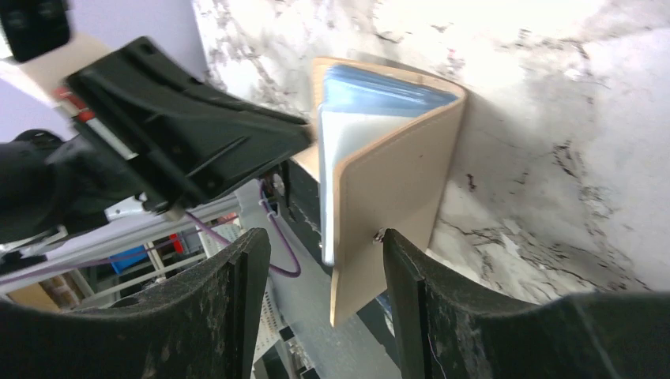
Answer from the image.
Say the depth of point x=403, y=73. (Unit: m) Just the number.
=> 0.175
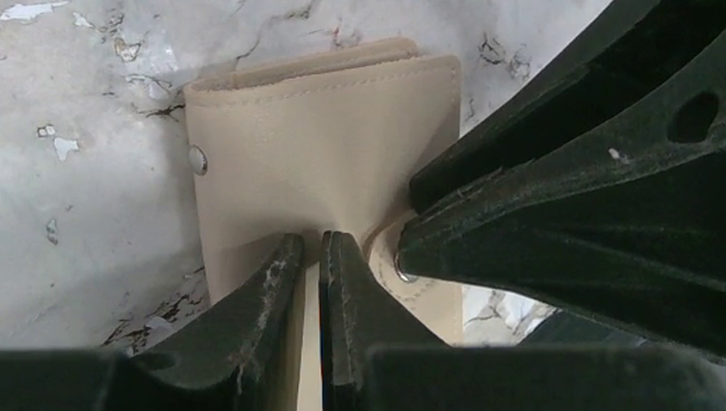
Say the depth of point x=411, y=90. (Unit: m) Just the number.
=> 0.154
